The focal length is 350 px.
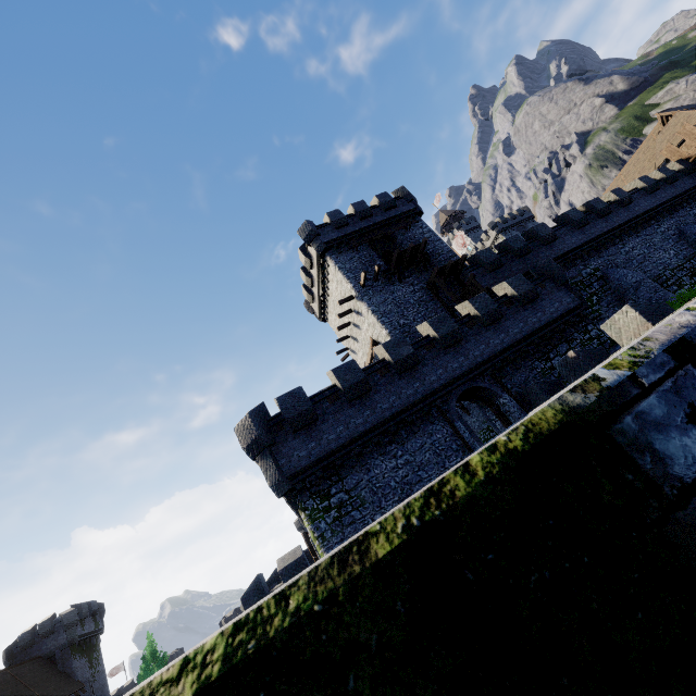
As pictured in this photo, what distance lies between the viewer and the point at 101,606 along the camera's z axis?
49594 mm

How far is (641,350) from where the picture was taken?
0.94 m

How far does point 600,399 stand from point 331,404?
16332mm

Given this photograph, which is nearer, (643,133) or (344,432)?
(344,432)

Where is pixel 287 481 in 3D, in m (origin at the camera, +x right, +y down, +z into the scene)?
(-2.60, 5.75, 15.02)

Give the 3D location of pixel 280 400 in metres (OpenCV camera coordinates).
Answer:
(-3.18, 2.47, 16.28)

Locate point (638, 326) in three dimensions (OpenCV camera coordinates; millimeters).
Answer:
(9437, -688, 11289)

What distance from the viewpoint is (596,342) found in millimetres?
20188

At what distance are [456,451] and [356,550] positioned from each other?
17.3 metres

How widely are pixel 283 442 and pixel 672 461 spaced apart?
16.0m

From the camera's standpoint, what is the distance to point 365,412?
16.8 m

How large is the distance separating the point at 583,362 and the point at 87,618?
6539cm

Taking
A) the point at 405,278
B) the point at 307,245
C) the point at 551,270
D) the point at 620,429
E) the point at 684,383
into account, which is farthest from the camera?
the point at 307,245

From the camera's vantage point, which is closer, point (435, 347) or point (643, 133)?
point (435, 347)

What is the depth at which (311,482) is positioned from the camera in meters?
15.5

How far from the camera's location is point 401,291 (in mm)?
27234

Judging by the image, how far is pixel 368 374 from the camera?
698 inches

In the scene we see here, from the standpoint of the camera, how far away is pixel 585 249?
27.7 meters

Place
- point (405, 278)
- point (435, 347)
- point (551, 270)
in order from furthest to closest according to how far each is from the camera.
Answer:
1. point (405, 278)
2. point (551, 270)
3. point (435, 347)

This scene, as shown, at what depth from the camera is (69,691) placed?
128ft

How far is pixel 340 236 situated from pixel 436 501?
30.2m

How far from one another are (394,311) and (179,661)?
26127mm

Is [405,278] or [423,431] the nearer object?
[423,431]
